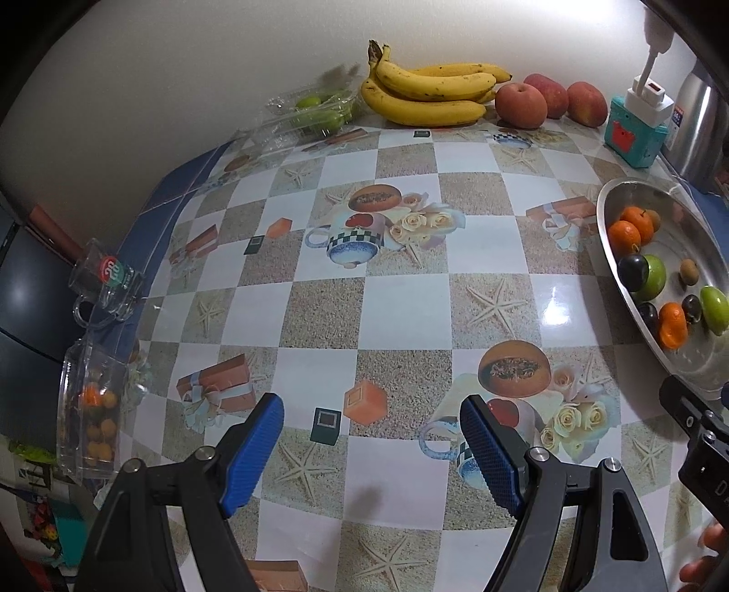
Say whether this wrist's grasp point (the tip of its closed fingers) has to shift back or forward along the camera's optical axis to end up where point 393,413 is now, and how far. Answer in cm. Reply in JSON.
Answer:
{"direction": "forward", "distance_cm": 4.8}

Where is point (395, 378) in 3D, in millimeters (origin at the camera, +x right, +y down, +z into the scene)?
(18, 40, 188)

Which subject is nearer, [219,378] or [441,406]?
[441,406]

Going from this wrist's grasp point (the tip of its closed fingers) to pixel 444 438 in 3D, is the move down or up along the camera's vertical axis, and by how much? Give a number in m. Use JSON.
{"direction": "down", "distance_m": 0.041}

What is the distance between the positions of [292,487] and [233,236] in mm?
275

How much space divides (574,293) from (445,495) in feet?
0.582

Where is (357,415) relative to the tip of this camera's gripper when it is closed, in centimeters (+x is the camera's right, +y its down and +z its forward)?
(-0.8, 3.0, 5.3)

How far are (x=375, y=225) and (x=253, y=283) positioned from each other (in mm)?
129

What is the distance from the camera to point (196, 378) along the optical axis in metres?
0.227

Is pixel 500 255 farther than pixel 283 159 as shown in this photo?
No

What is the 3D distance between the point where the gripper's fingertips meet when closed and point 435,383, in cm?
6.8

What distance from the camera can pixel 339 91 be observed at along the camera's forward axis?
34.1 centimetres

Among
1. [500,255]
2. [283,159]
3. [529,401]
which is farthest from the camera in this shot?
[283,159]

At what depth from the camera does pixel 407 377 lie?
0.187 m

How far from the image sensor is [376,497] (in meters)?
0.157

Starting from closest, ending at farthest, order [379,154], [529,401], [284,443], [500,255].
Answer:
[529,401]
[284,443]
[500,255]
[379,154]

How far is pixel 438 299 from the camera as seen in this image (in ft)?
0.671

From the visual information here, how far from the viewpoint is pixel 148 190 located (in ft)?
1.797

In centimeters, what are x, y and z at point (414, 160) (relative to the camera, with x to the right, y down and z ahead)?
(5.0, -17.9, 27.3)

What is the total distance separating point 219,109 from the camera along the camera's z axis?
1.268 ft

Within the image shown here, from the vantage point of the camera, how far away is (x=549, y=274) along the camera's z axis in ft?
0.626

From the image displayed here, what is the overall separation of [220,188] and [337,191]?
0.213 metres

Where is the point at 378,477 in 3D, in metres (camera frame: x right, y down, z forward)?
(0.006, 0.102, 0.163)

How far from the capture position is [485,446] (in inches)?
3.34

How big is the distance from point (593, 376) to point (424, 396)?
12.9 cm

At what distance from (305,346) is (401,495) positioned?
0.131 m
